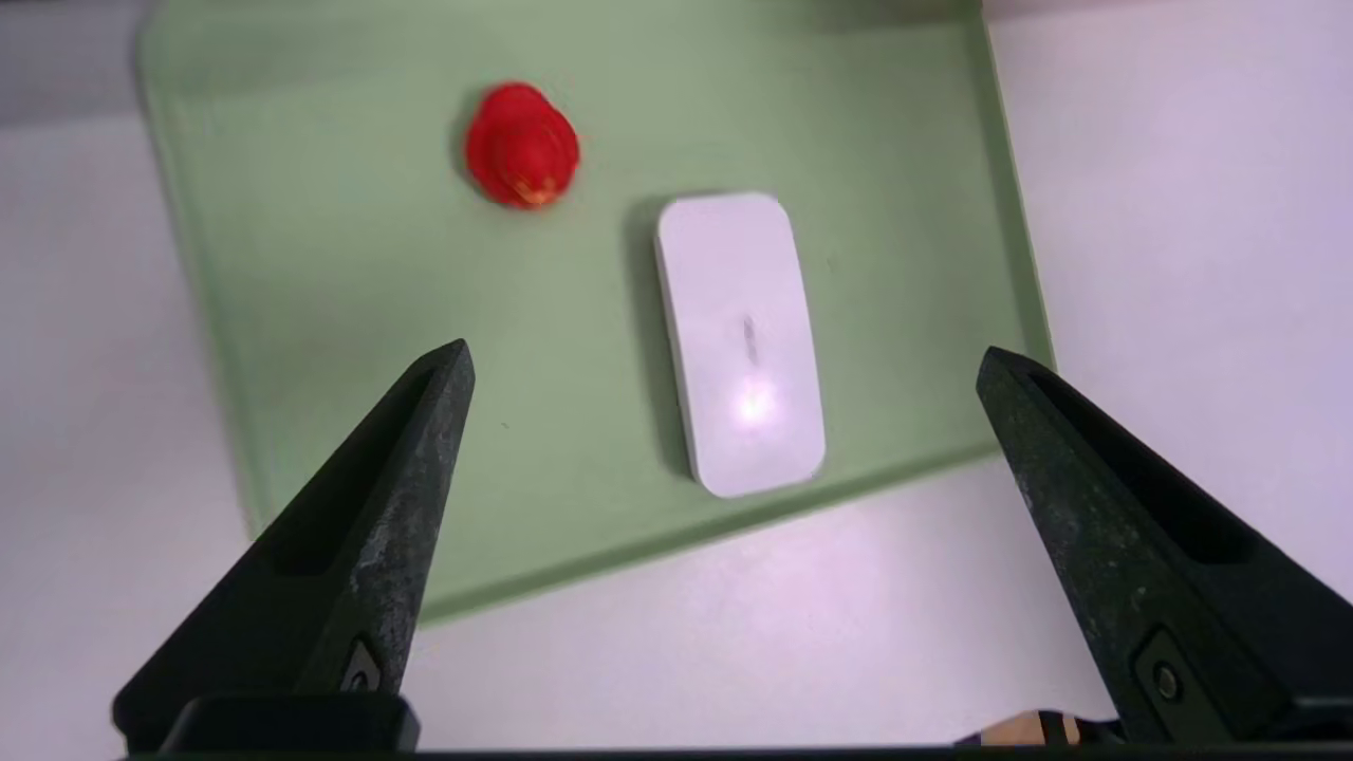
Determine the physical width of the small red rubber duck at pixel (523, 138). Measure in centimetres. 4.8
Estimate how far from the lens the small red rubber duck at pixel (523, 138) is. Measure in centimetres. 26.0
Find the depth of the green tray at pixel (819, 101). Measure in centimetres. 33.8
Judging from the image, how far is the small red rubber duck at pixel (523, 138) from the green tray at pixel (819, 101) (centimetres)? 15.8
